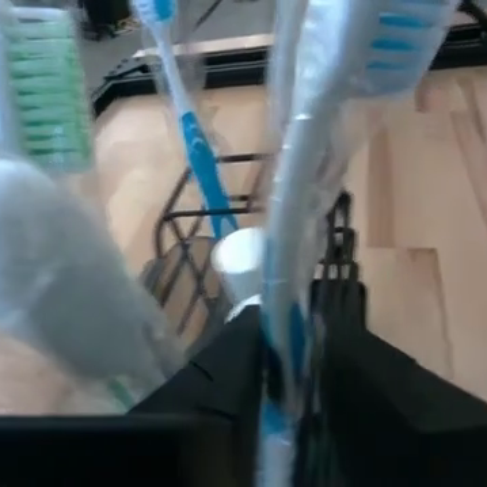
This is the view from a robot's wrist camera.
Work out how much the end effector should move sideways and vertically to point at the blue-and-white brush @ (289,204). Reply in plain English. Aligning the claw with the blue-and-white brush @ (289,204) in the tool frame takes 0.3 centimeters to the left and 3.5 centimeters up.
